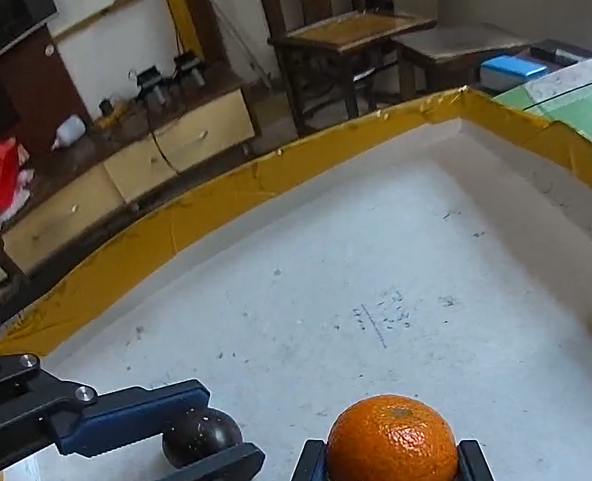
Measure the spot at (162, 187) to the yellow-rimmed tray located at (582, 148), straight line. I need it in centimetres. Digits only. 165.3
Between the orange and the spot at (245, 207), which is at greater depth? spot at (245, 207)
